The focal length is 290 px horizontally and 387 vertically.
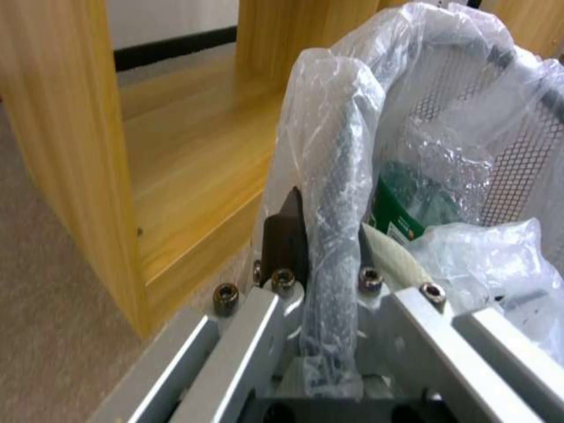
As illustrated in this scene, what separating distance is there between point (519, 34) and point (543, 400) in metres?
1.363

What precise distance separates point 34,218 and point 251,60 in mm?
603

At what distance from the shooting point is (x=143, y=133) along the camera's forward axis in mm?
585

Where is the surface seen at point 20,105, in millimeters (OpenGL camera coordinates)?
(-361, 112, -391)

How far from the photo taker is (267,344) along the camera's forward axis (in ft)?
0.266

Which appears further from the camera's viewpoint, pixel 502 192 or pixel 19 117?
pixel 19 117

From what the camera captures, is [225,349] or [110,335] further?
[110,335]

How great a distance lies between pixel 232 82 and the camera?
0.791 meters

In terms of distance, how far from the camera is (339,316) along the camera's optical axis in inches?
3.60

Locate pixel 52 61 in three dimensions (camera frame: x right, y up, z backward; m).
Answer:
(-0.222, 0.111, -0.275)

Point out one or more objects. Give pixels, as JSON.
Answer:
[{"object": "green-labelled bottle", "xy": [411, 205]}]

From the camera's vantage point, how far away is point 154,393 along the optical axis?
6.6 centimetres

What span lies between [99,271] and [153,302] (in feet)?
0.363

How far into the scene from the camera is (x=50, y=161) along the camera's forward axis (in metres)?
0.394

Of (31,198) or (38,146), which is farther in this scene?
(31,198)

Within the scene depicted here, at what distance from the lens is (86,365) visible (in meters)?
0.394

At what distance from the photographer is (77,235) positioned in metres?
0.450

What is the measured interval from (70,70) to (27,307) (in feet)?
1.058
